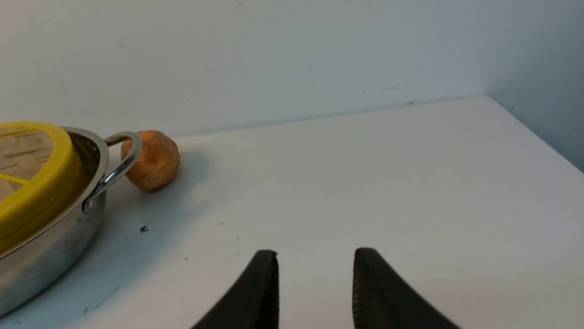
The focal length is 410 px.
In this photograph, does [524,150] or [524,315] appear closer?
[524,315]

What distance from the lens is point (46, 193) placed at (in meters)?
0.337

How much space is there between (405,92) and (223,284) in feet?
1.234

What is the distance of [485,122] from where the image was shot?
515 millimetres

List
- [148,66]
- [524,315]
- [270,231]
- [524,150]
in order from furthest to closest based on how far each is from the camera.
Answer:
1. [148,66]
2. [524,150]
3. [270,231]
4. [524,315]

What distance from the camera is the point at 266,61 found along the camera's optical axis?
54.5 centimetres

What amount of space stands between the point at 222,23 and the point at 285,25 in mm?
79

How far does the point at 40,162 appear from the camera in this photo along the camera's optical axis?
361 millimetres

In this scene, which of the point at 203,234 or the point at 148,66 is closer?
the point at 203,234

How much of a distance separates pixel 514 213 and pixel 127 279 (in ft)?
1.138

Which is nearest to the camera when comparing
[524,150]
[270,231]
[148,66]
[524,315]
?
[524,315]

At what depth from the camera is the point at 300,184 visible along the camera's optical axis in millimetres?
451

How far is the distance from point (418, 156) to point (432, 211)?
0.099 metres

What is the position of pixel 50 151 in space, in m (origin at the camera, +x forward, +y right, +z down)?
(0.377, -0.226, -0.018)

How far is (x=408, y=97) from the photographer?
58.4 centimetres

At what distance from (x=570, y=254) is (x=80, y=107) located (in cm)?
58.6

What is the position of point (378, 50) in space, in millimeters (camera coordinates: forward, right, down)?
(545, 101, -159)

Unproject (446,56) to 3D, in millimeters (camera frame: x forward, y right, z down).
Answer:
(553, 194, -154)

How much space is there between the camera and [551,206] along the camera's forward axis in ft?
1.230

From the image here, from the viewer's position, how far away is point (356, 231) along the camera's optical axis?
1.240 feet

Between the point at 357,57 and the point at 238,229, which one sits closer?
the point at 238,229

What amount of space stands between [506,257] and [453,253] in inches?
1.56

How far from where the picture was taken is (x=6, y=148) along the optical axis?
1.227ft
